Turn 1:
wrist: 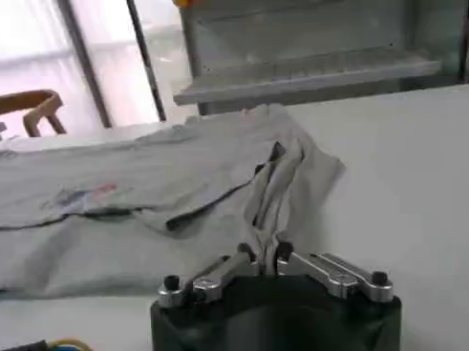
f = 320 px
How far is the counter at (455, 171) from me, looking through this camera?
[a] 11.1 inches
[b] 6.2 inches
a
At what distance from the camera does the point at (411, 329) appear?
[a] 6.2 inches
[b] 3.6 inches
a
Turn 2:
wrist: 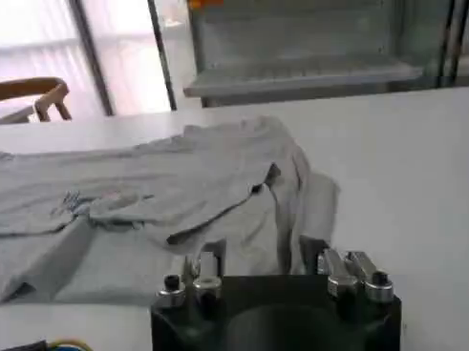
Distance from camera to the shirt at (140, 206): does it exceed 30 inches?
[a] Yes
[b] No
b
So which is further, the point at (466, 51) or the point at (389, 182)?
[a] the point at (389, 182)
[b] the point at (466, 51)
b
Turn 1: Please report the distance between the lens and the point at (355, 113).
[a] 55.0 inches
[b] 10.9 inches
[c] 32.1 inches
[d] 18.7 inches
d
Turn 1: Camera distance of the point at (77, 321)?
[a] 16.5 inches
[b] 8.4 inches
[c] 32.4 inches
b
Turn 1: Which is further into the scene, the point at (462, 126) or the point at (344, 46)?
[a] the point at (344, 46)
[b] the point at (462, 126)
a
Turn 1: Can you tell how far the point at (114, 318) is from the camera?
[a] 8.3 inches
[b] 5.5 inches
a
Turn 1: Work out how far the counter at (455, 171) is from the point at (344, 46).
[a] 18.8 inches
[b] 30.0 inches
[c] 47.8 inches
c
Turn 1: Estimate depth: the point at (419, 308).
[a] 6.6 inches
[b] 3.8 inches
a
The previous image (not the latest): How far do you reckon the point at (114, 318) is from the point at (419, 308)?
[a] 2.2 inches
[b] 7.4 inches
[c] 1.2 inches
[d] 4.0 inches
b
